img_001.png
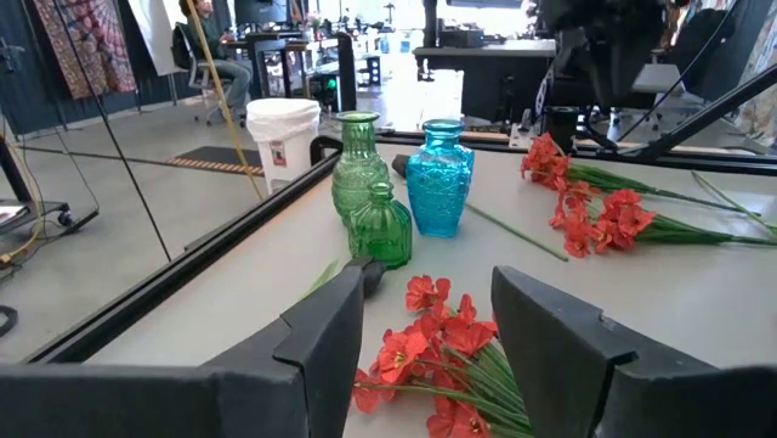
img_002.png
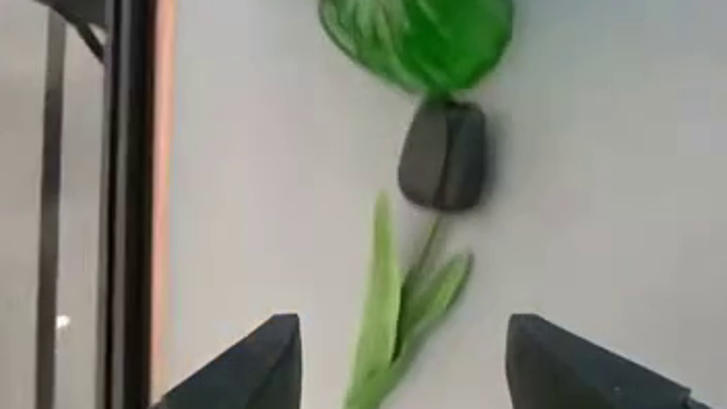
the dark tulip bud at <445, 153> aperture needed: 3 centimetres
